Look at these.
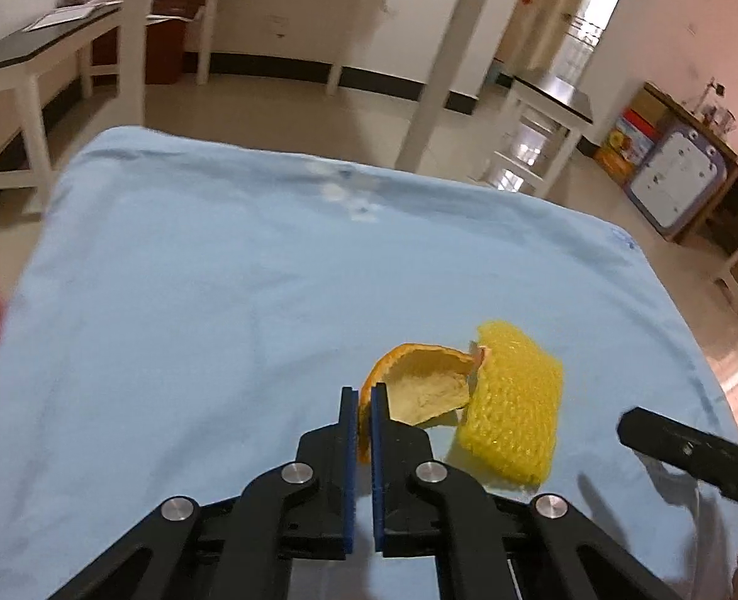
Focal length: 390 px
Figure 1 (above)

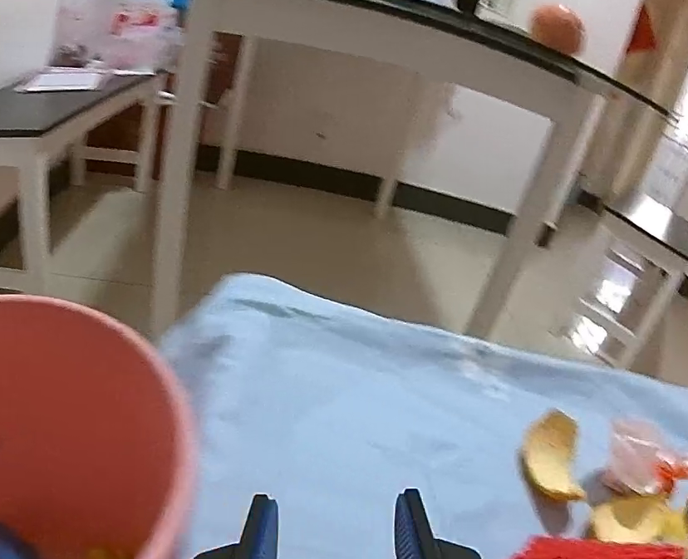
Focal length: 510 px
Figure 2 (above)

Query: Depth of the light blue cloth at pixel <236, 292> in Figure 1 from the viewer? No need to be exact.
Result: Along the camera's viewing axis, the light blue cloth at pixel <236, 292> in Figure 1 is 183 millimetres out.
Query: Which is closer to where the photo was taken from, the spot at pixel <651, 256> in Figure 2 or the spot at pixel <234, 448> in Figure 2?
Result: Comparing the spot at pixel <651, 256> in Figure 2 with the spot at pixel <234, 448> in Figure 2, the nearer to the camera is the spot at pixel <234, 448> in Figure 2.
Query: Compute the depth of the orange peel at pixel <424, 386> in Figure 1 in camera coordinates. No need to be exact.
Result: The range from the camera to the orange peel at pixel <424, 386> in Figure 1 is 159 millimetres.
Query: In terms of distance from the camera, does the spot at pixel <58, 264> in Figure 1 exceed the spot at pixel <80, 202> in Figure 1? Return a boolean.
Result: false
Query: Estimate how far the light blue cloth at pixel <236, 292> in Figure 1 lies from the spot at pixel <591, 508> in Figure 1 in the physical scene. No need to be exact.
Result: Measured in 3D, the distance from the spot at pixel <591, 508> in Figure 1 to the light blue cloth at pixel <236, 292> in Figure 1 is 213 millimetres.
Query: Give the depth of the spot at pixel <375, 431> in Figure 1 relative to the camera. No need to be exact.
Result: The spot at pixel <375, 431> in Figure 1 sits 95 millimetres from the camera.
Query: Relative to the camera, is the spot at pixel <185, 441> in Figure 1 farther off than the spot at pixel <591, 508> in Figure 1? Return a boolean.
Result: false
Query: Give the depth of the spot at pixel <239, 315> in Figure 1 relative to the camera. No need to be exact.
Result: The image puts the spot at pixel <239, 315> in Figure 1 at a depth of 175 millimetres.
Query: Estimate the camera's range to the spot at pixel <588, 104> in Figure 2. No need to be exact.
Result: The spot at pixel <588, 104> in Figure 2 lies at roughly 741 millimetres from the camera.
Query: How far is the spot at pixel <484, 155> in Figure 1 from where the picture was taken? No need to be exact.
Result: In camera coordinates, the spot at pixel <484, 155> in Figure 1 has a depth of 1366 millimetres.
